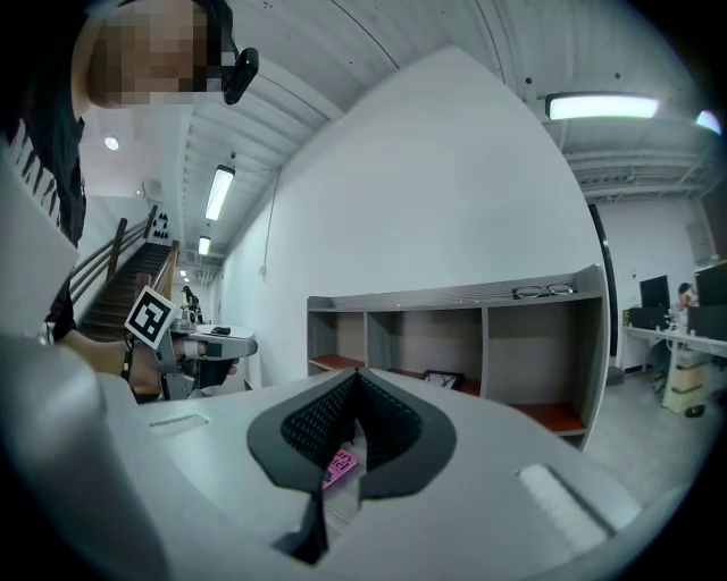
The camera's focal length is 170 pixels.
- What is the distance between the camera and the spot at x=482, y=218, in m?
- 0.413 metres
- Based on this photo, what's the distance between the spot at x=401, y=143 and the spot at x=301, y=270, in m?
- 0.843 metres
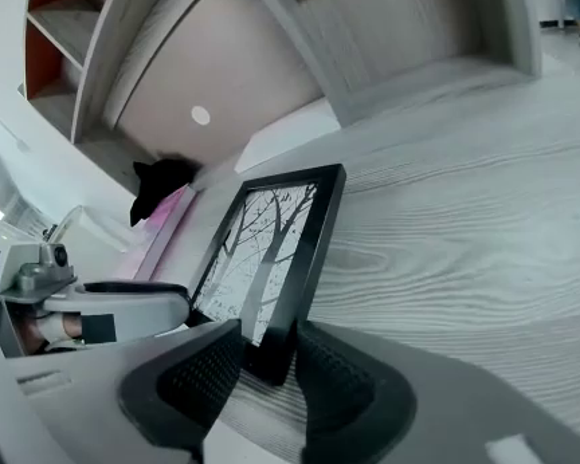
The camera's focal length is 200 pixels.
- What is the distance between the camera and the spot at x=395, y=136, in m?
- 0.181 metres
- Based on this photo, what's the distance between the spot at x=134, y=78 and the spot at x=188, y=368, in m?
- 0.554 metres
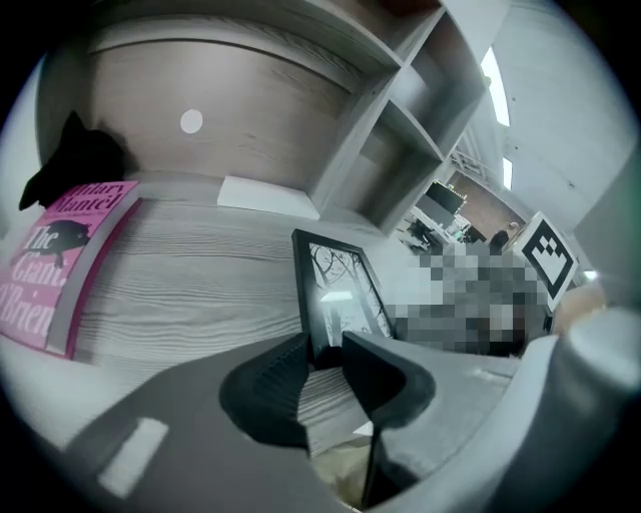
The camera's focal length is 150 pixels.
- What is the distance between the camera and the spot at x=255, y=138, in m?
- 0.251 metres
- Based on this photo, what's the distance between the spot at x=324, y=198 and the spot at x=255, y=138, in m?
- 0.196 metres
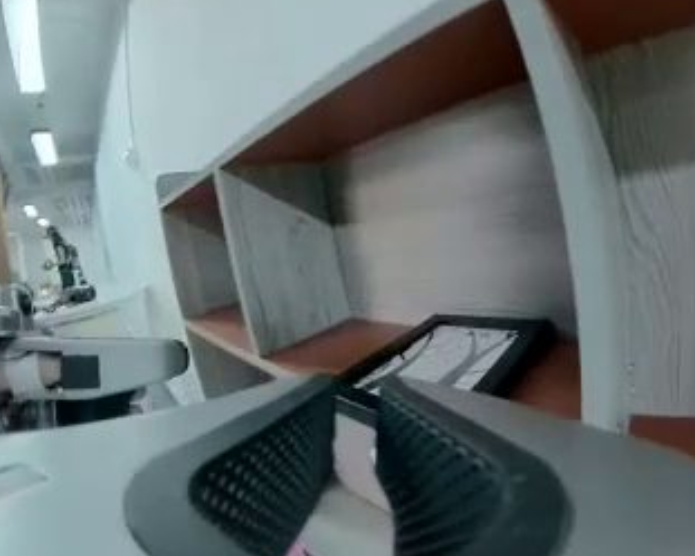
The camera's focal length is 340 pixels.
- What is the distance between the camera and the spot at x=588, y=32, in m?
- 0.127 metres
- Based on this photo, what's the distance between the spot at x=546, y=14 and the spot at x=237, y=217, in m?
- 0.307 metres
